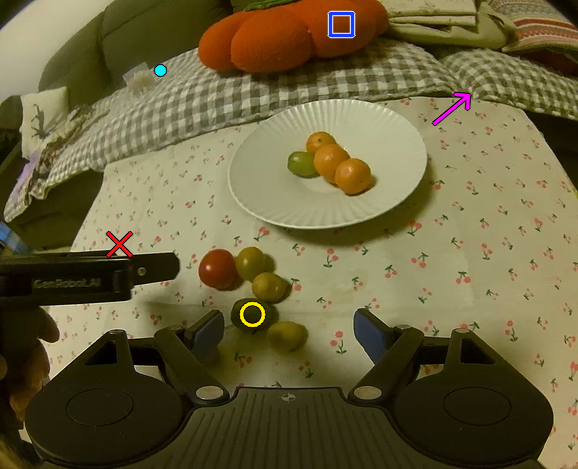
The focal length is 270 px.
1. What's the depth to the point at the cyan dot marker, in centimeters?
approximately 63.9 cm
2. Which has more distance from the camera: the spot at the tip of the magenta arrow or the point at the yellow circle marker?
the spot at the tip of the magenta arrow
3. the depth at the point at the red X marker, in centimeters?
approximately 33.9 cm
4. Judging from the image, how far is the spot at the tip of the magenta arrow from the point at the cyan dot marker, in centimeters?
approximately 83.0 cm
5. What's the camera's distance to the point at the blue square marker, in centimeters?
approximately 28.7 cm
